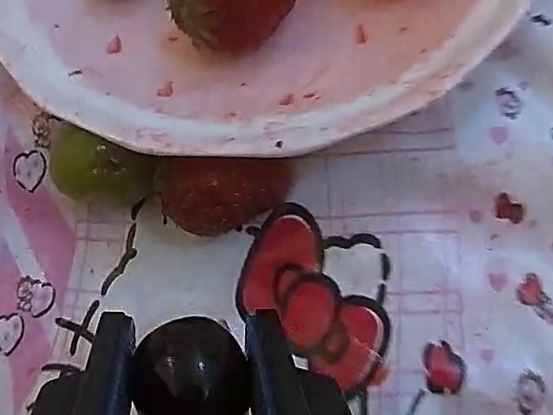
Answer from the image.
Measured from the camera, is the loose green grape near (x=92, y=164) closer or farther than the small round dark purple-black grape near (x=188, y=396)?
farther
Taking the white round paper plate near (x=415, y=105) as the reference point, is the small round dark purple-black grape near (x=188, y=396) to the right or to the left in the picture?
left
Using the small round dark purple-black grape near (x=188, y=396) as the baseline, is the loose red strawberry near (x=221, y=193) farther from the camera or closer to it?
farther
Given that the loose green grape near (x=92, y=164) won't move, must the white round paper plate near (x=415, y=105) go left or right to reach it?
left
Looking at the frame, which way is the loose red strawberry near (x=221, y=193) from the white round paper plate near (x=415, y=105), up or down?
down
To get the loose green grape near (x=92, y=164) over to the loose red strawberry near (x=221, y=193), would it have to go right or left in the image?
right
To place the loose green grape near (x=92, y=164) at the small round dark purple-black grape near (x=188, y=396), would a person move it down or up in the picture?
down
